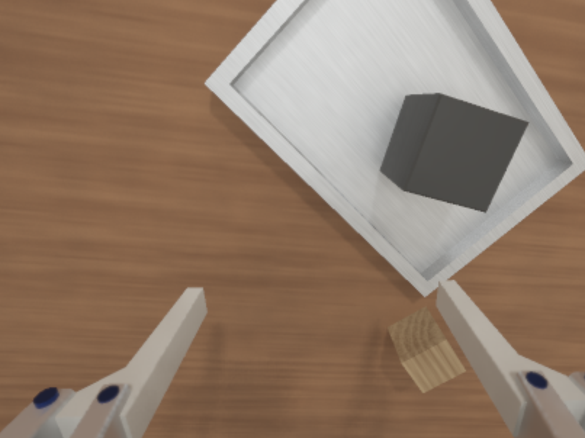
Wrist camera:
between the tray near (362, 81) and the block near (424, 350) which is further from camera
block
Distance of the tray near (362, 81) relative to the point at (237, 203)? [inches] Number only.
3.7
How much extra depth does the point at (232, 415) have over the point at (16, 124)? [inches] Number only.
3.0
